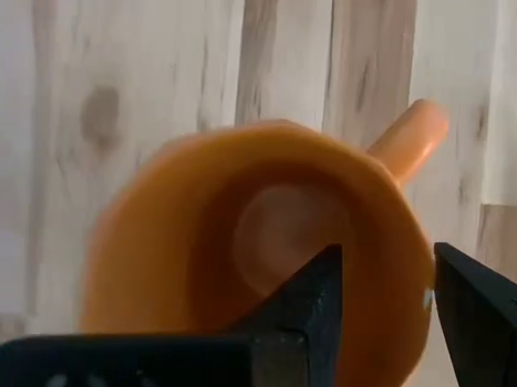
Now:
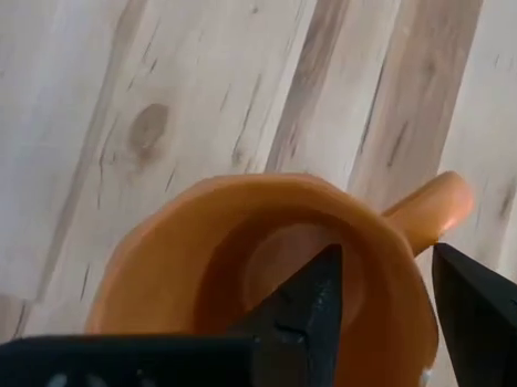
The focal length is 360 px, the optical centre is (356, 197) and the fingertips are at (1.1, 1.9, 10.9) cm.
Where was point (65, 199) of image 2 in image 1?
[30, 205]
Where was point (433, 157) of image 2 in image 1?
[401, 90]
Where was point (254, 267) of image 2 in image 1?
[243, 235]
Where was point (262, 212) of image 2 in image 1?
[243, 172]
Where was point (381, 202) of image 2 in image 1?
[359, 144]
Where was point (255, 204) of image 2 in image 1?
[232, 163]
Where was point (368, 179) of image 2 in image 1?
[341, 122]
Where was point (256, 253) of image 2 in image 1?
[243, 220]
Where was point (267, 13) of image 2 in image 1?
out of view
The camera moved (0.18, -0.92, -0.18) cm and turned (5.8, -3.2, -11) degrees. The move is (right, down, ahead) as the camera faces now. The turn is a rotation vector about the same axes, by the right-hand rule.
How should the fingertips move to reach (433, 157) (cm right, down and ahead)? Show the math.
In image 1: (401, 90)
Lens distortion: small
Corrected for the turn = (401, 90) rotated by (-5.8, 3.2, 11) degrees = (436, 140)
Parallax in y = 140 − 157 = -17 px
Pixels from centre = 140 − 197 = -57 px
Depth = (focal length × move down − pixels from centre × move ahead) / parallax = (360 × (-0.92) − (-57) × (-0.18)) / (-17) = (-331.2 − 10.26) / (-17) = -341.46 / (-17) = 20.1 cm
Right of the camera = (x − centre x) × depth / focal length = (433 − 356) × 20.1 / 360 = 4.3 cm
Down from the camera = (y − centre y) × depth / focal length = (157 − 197) × 20.1 / 360 = -2.2 cm
From the fingertips = (right, down, depth) − fingertips = (4.3, -2.2, 20.1) − (1.1, 1.9, 10.9) = (3.2, -4.1, 9.2) cm
Is that point where the fingertips would close? no
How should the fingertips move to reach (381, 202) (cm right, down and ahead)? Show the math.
In image 1: (359, 144)
Lens distortion: small
Corrected for the turn = (359, 144) rotated by (-5.8, 3.2, 11) degrees = (385, 184)
Parallax in y = 184 − 202 = -18 px
Pixels from centre = 184 − 197 = -13 px
Depth = (focal length × move down − pixels from centre × move ahead) / parallax = (360 × (-0.92) − (-13) × (-0.18)) / (-18) = (-331.2 − 2.34) / (-18) = -333.54 / (-18) = 18.5 cm
Right of the camera = (x − centre x) × depth / focal length = (381 − 356) × 18.5 / 360 = 1.3 cm
Down from the camera = (y − centre y) × depth / focal length = (202 − 197) × 18.5 / 360 = 0.3 cm
From the fingertips = (right, down, depth) − fingertips = (1.3, 0.3, 18.5) − (1.1, 1.9, 10.9) = (0.2, -1.6, 7.6) cm
Is that point where the fingertips would close? no
